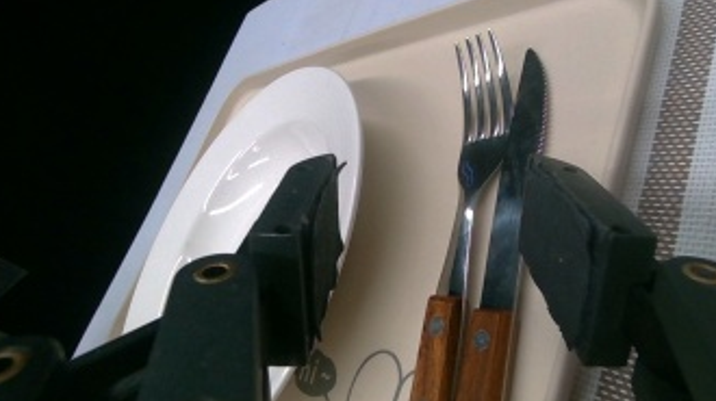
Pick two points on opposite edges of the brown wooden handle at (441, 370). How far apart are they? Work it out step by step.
Physical size ≈ 1.2 cm
Endpoints: (418, 367), (454, 372)
Apparent size = √((454 − 418)² + (372 − 367)²) = 36 px
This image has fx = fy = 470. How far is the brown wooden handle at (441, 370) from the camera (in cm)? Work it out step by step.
Distance from the camera = focal length × physical size / apparent size = 470 × 1.2 / 36 = 15.7 cm
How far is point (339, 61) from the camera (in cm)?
30.9
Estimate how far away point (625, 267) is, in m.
0.071
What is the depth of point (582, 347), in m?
0.079
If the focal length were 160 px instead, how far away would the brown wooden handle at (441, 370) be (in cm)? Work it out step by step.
Distance from the camera = focal length × physical size / apparent size = 160 × 1.2 / 36 = 5.3 cm
